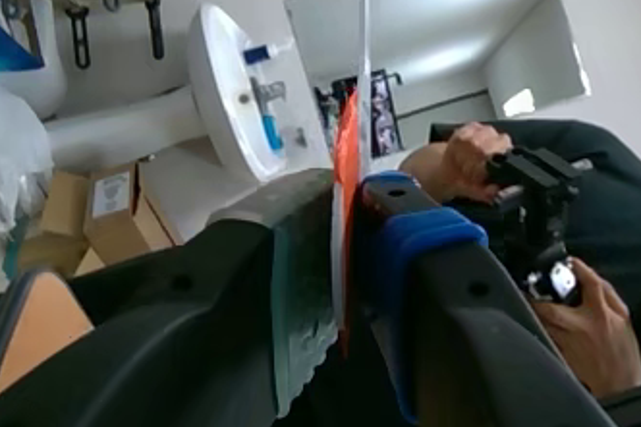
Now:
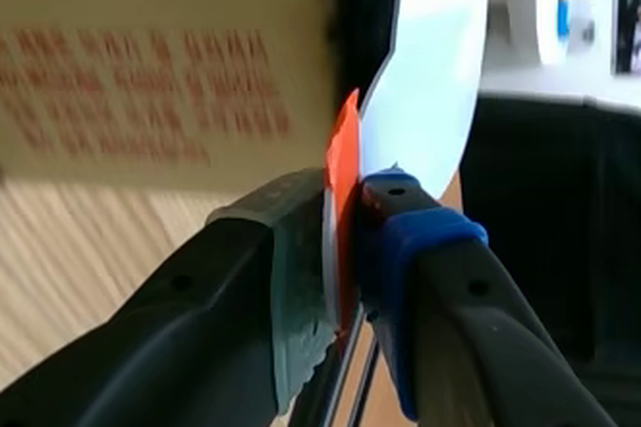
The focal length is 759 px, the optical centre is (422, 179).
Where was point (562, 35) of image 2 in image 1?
[275, 147]
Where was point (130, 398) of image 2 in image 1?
on the gripper
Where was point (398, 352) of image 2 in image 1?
on the gripper
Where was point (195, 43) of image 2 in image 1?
out of view
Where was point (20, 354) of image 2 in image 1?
out of view
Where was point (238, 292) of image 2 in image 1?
on the gripper
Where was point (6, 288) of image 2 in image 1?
out of view
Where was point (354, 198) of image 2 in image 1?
on the gripper
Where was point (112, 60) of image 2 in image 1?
out of view
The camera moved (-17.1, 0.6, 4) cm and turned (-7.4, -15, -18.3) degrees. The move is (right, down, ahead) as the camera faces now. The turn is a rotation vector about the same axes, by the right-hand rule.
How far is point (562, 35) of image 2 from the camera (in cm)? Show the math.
Match in image 1: (275, 147)
Lens distortion: small
Corrected for the turn = (275, 147) rotated by (7.4, 15, 18.3) degrees = (505, 37)
Disparity in x = 505 - 562 = -57 px
Pixels from centre = 505 - 422 = 83 px
Depth = (focal length * move right - pixels from centre * move ahead) / disparity = (759 * (-17.1) - 83 * 4) / (-57) = (-12978.9 - 332) / (-57) = -13310.9 / (-57) = 233.5 cm
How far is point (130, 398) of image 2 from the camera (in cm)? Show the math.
Match in image 1: it moves with the camera, so can't triangulate
Depth by eye: about 7.1 cm
